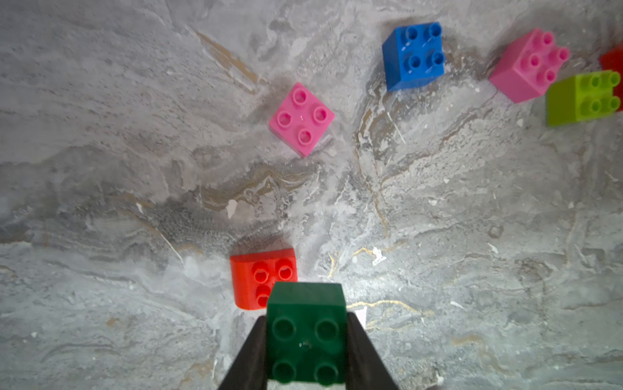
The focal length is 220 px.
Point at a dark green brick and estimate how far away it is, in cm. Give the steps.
Pixel: (306, 314)
Edge pixels: (267, 333), (345, 334)
Apparent size = √((345 − 267)² + (334 − 333)²) = 78 px
Real size ≈ 3.0 cm
Depth = focal length × real size / apparent size = 220 × 3.0 / 78 = 8.5 cm
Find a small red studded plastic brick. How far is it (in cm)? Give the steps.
Pixel: (258, 270)
Edge pixels: (233, 284), (297, 276)
Apparent size = √((297 − 233)² + (284 − 276)²) = 64 px
Real size ≈ 4.4 cm
Depth = focal length × real size / apparent size = 220 × 4.4 / 64 = 15.1 cm
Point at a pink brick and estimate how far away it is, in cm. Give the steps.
Pixel: (524, 75)
Edge pixels: (507, 46), (551, 83)
Apparent size = √((551 − 507)² + (83 − 46)²) = 57 px
Real size ≈ 3.9 cm
Depth = focal length × real size / apparent size = 220 × 3.9 / 57 = 15.1 cm
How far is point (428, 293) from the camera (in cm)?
18.1
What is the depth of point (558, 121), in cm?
17.3
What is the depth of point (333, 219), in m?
0.167
